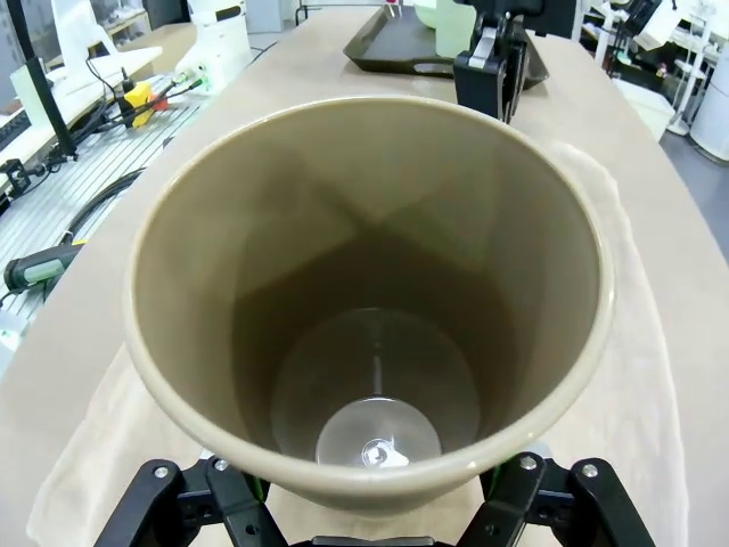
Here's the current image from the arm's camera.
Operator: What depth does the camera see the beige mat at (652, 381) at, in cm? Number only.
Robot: 20
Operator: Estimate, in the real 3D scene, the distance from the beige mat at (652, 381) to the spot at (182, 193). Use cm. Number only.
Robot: 25
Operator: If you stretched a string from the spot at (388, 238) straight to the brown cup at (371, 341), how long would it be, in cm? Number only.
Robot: 5
